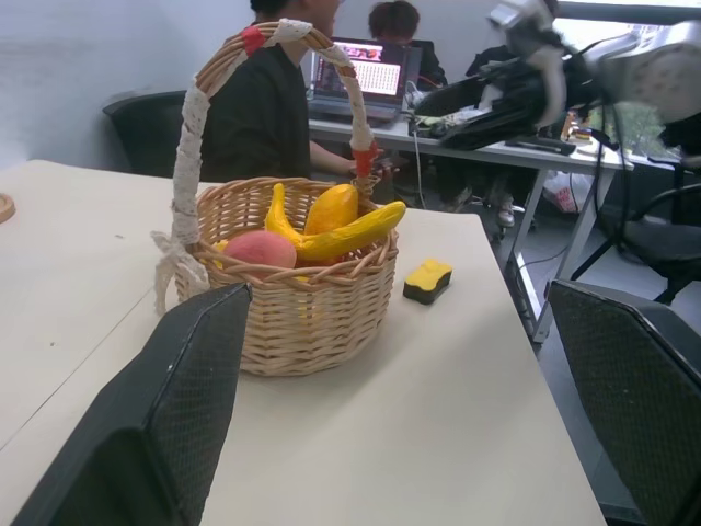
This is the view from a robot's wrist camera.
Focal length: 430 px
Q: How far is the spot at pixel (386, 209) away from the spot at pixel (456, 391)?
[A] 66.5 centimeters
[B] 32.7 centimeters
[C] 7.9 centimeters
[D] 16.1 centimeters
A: [D] 16.1 centimeters
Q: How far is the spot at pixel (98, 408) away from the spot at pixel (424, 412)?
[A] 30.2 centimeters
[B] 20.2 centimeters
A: [A] 30.2 centimeters
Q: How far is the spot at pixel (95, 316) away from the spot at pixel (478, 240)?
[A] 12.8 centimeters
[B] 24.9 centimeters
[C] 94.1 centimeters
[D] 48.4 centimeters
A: [D] 48.4 centimeters
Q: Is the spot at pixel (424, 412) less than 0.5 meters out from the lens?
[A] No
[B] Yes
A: [B] Yes
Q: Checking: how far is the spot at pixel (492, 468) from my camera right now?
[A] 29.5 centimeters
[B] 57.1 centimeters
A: [A] 29.5 centimeters
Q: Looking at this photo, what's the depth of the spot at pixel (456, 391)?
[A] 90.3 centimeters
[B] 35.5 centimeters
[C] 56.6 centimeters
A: [B] 35.5 centimeters
